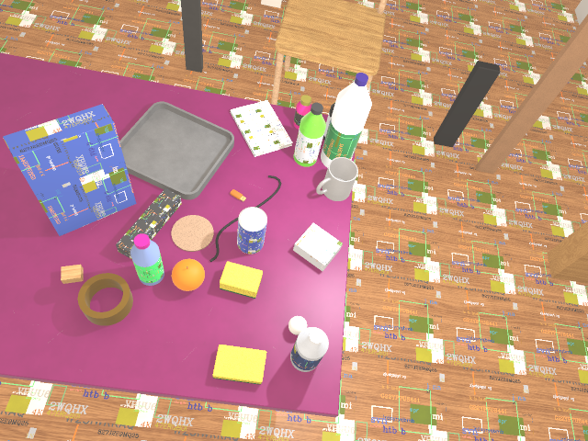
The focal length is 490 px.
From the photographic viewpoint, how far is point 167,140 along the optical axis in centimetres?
135.3

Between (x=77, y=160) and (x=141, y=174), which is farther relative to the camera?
(x=141, y=174)

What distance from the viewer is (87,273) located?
1.14 meters

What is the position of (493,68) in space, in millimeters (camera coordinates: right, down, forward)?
(845, -643, 2025)

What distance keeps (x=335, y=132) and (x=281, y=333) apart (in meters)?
0.52

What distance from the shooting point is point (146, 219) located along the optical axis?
46.65 inches

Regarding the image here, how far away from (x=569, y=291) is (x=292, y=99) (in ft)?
5.20

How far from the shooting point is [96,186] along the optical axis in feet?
3.63

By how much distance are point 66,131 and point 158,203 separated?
29.9 centimetres

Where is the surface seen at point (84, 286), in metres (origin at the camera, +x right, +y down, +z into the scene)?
(-0.447, 0.140, 1.074)

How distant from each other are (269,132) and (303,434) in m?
1.04

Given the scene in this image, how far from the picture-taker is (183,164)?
1.32 metres

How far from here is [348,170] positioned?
4.321 feet

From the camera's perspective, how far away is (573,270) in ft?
6.75

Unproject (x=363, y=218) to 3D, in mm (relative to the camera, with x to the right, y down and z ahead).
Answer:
(311, -10, 2173)

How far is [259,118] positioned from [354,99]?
35.5 centimetres

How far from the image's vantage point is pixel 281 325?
1133 millimetres

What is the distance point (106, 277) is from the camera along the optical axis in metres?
1.09

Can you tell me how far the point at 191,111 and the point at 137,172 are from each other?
10.46 inches
